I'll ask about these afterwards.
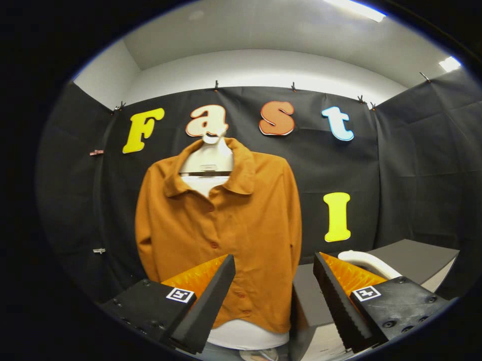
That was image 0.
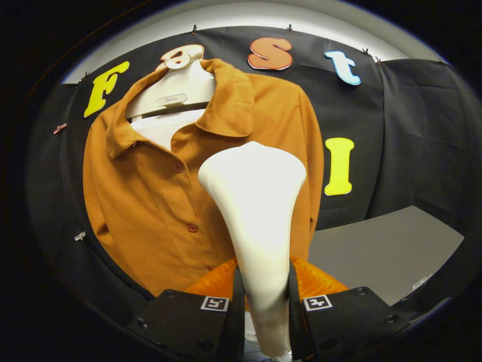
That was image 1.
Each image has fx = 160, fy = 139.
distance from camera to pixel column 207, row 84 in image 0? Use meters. About 0.960 meters
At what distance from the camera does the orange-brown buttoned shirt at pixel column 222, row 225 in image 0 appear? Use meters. About 0.349 meters
